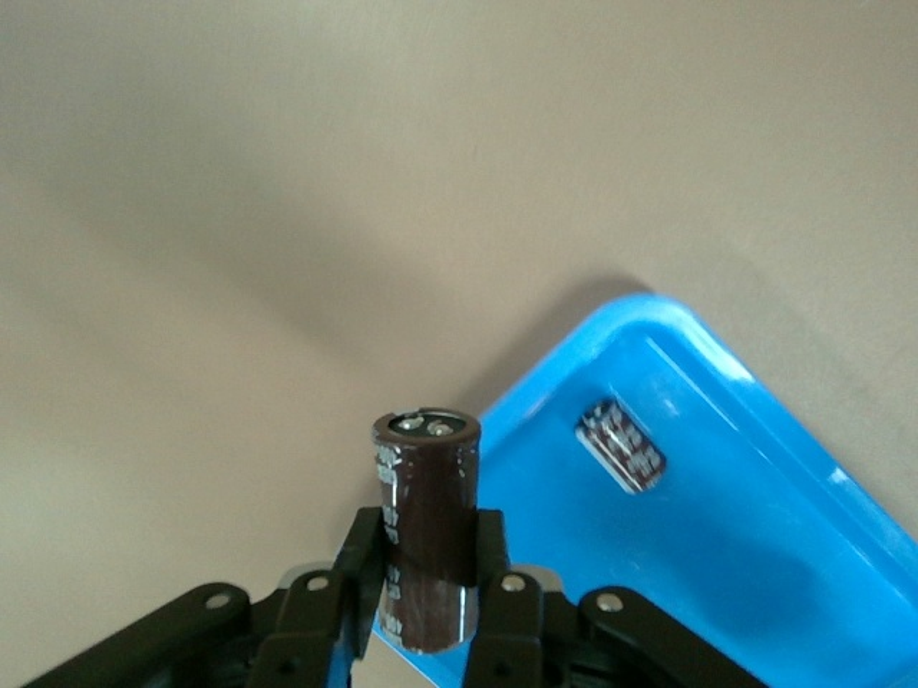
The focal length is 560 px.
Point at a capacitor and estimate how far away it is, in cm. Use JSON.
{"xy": [426, 538], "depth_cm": 14.4}
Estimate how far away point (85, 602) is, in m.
0.396
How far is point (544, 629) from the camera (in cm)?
10.7
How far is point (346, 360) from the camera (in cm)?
33.1
